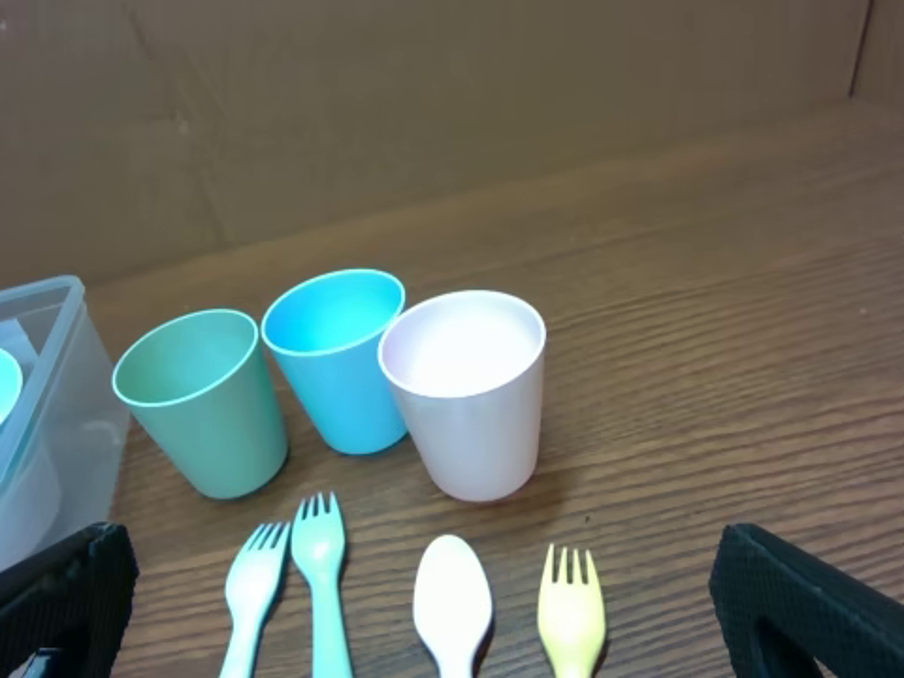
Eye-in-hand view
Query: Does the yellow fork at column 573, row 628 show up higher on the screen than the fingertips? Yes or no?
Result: No.
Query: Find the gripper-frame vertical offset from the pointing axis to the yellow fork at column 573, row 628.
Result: Down by 12.7 cm.
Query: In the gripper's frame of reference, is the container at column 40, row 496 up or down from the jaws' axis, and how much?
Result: Down by 11.6 cm.
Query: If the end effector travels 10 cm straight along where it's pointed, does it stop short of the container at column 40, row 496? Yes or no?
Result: Yes.
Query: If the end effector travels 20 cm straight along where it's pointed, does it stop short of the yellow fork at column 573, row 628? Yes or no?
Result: No.
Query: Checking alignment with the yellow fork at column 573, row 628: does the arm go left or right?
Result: Right.
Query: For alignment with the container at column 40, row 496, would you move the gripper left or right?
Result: Left.
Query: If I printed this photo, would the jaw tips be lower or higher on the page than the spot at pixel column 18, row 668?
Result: Higher.
